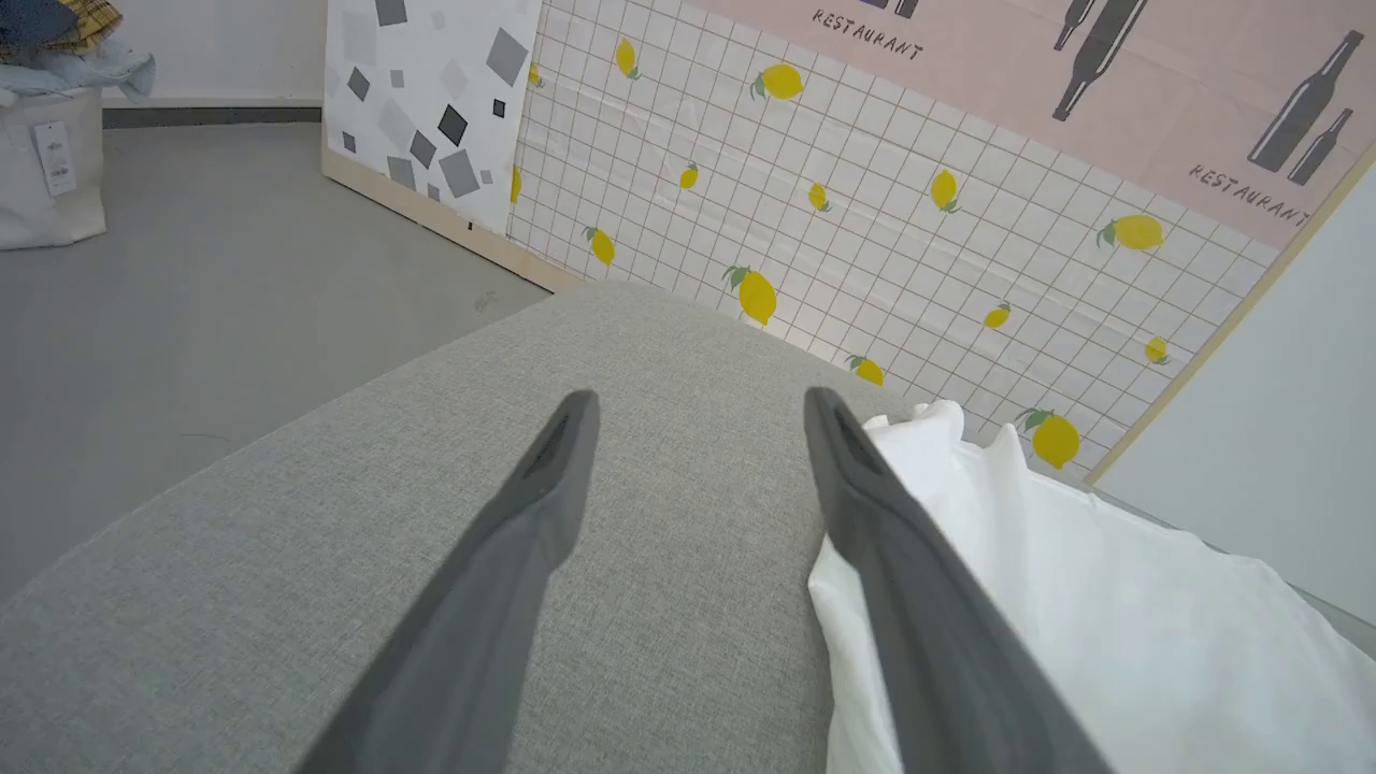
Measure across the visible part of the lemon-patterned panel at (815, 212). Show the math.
Real span ≈ 126.7 cm
Edges: (527, 91), (1184, 367)
Apparent span = √((1184 − 527)² + (367 − 91)²) = 713 px
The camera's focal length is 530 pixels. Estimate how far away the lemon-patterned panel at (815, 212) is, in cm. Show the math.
Distance from the camera = focal length × real span ÷ apparent span = 530 × 126.7 ÷ 713 = 94.2 cm
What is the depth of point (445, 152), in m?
1.17
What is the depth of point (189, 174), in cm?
120.0
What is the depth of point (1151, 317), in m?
0.81
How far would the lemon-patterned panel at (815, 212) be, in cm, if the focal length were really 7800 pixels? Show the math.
Distance from the camera = focal length × real span ÷ apparent span = 7800 × 126.7 ÷ 713 = 1386.1 cm
